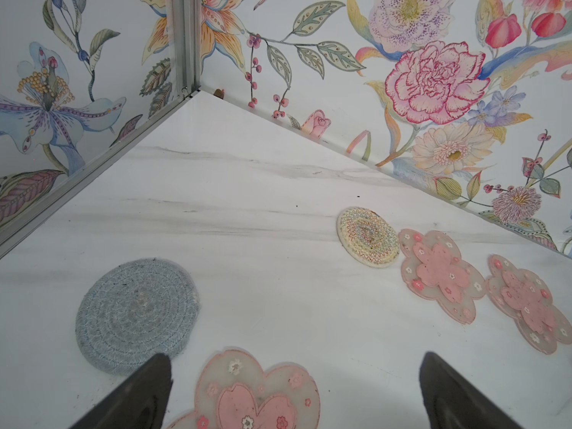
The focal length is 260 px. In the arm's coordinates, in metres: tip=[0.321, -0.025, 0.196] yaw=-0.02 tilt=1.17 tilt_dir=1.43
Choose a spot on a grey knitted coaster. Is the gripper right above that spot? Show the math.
Grey knitted coaster: pixel (137, 313)
Spot straight below the gripper: (237, 418)
Gap right in the picture ≈ -0.110 m
Gap up in the picture ≈ 0.079 m
Picture right, in the arm's axes = (cos(yaw), sin(yaw)) = (cos(-0.02), sin(-0.02)) = (1.000, -0.020)
Picture up, in the arm's axes = (-sin(yaw), cos(yaw)) = (0.020, 1.000)
Move = gap right × picture right + gap up × picture up = -0.110 × (1.000, -0.020) + 0.079 × (0.020, 1.000) = (-0.108, 0.081) m
Goal = tip + move = (0.321, -0.025) + (-0.108, 0.081) = (0.213, 0.056) m
Length of the move = √((-0.108)² + 0.081²) = 0.135 m
Lined up (within 0.02 m)? 0.135 ≥ 0.02, so no
